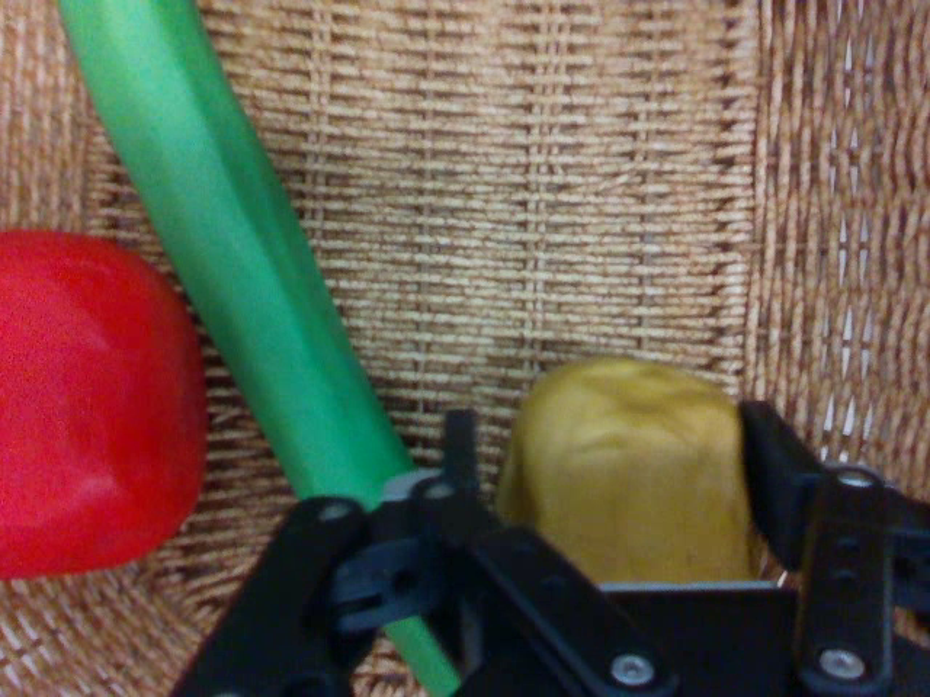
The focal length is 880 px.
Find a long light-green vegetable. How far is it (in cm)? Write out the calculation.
Location: (233, 276)
Endpoints: (179, 271), (294, 215)
Size in the image = √((294 − 179)² + (271 − 215)²) = 128 px
Physical size ≈ 3.1 cm
Depth = focal length × physical size ÷ size in the image = 880 × 3.1 ÷ 128 = 21.3 cm
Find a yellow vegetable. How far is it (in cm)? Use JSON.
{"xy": [625, 465], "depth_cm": 17.8}
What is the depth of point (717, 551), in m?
0.172
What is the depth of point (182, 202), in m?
0.204
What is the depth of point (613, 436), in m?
0.180
